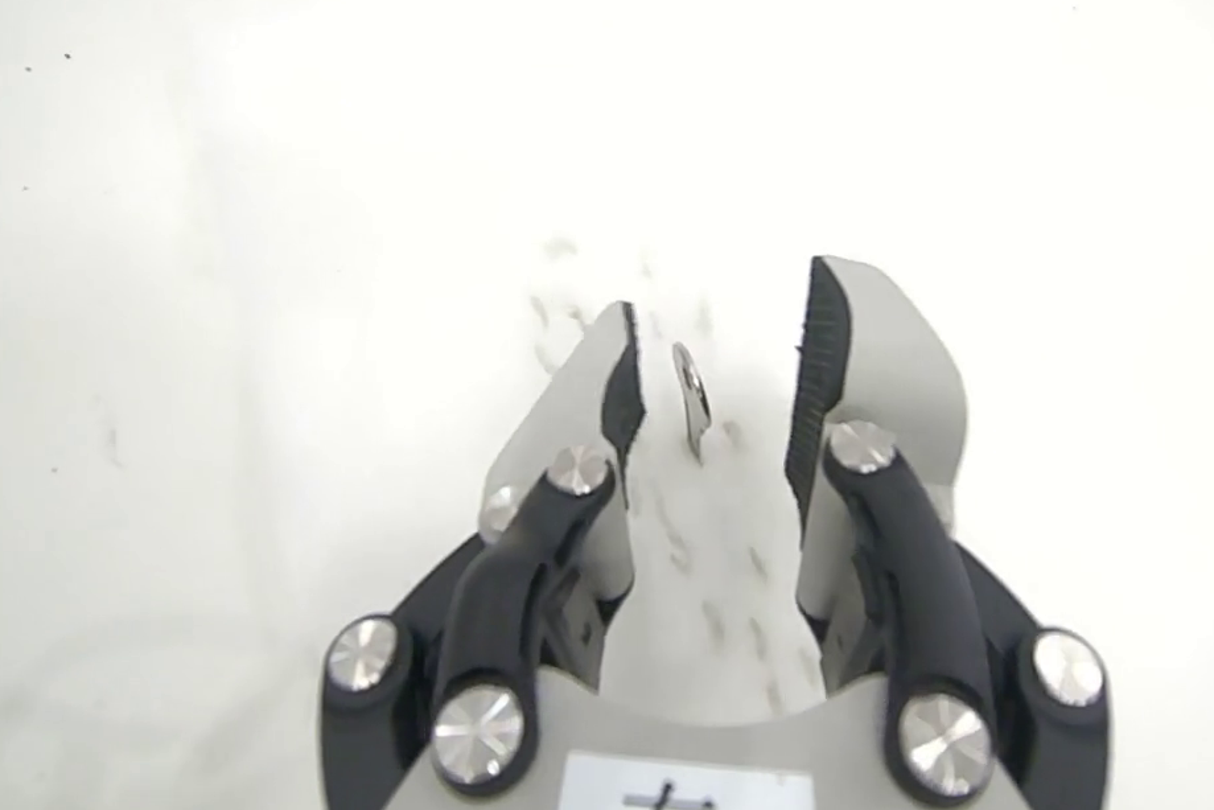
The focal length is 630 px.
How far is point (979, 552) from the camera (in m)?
0.15
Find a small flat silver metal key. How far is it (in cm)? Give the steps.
Pixel: (692, 410)
Edges: (684, 346), (701, 438)
Size in pixels = sqrt((701 - 684)^2 + (438 - 346)^2) = 94 px
Physical size ≈ 2.2 cm
Distance = focal length * physical size / size in pixels = 630 * 2.2 / 94 = 14.7 cm
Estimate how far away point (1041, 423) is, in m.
0.16
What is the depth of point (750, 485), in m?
0.14
